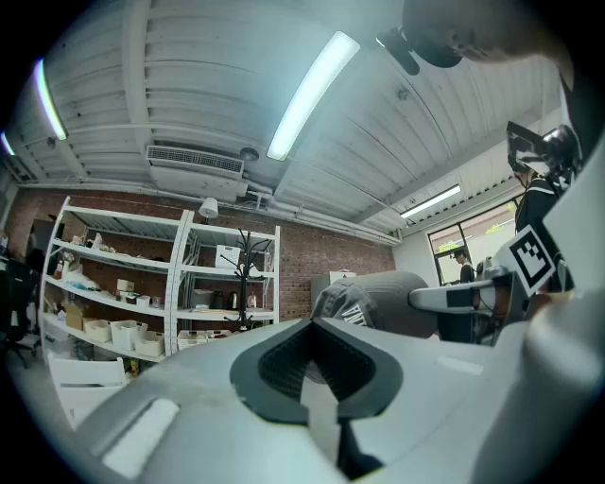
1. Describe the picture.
A fisheye view from a gripper with dark jaws over a pale surface, in a workshop with white shelves, a brick wall, ceiling lights and people on the right.
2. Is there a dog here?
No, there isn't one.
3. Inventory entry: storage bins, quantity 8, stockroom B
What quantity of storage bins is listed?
8 bins
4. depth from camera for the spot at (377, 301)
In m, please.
~0.18 meters
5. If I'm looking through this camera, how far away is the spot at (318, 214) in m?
~2.29 meters
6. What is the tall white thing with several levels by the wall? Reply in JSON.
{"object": "shelving unit"}
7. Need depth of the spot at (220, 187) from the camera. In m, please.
~1.64 meters
